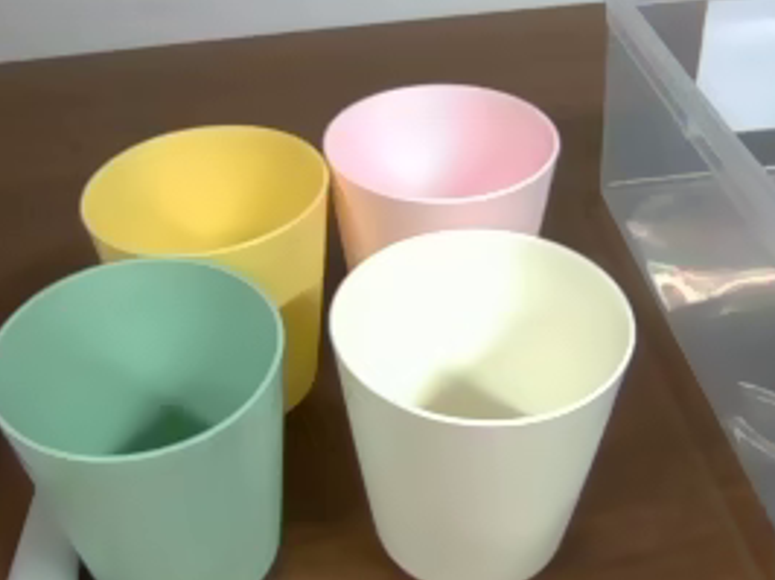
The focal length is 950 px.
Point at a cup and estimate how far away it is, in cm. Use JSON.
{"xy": [135, 357], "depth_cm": 28.0}
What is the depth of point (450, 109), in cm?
33.2
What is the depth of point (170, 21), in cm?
58.1
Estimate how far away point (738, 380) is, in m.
0.30
